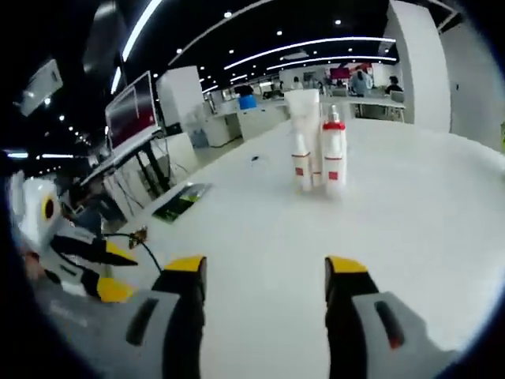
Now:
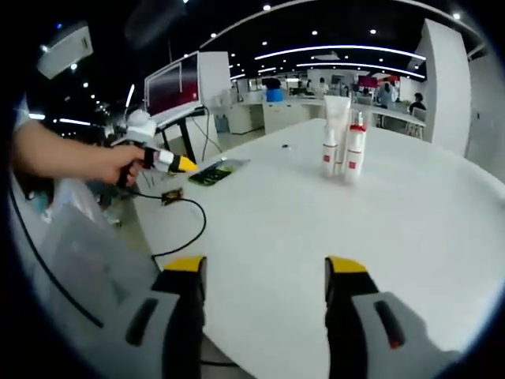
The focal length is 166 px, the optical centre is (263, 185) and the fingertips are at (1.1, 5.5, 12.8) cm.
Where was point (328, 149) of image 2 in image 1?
[299, 160]
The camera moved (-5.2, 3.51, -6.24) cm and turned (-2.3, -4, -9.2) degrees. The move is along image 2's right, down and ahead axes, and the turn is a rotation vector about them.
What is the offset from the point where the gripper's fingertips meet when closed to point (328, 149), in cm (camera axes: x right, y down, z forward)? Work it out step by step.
Same point in image 1: (299, 160)
Lens distortion: too large to triangulate
Depth by eye: about 32.7 cm
Right of the camera: about 13.7 cm
Down from the camera: about -7.6 cm
From the fingertips = (right, down, depth) - fingertips = (13.7, -7.6, 32.7) - (1.1, 5.5, 12.8) = (12.6, -13.1, 19.9) cm
Between the fingers? no
